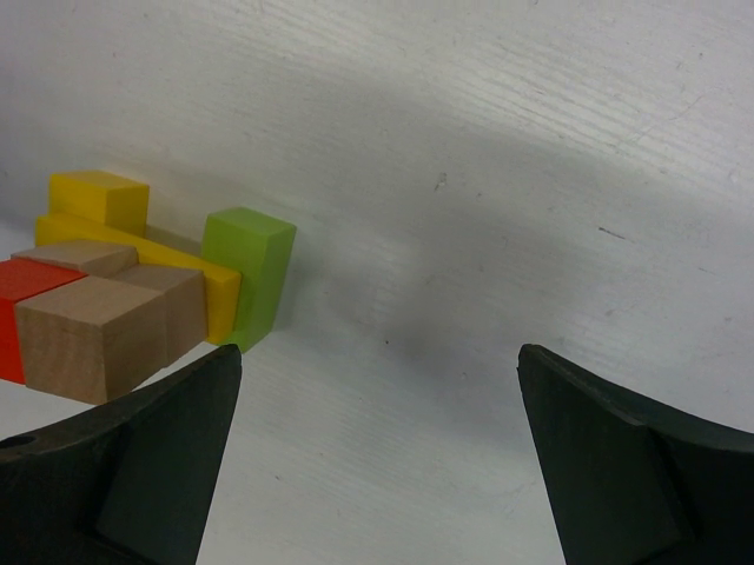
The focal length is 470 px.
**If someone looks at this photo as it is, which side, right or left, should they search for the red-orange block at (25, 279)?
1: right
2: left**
2

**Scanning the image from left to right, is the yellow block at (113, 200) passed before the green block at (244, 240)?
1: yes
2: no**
1

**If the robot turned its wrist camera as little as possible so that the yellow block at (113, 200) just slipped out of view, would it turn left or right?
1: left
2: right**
2

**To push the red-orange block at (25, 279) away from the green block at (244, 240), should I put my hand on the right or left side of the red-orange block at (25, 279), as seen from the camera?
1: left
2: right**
2

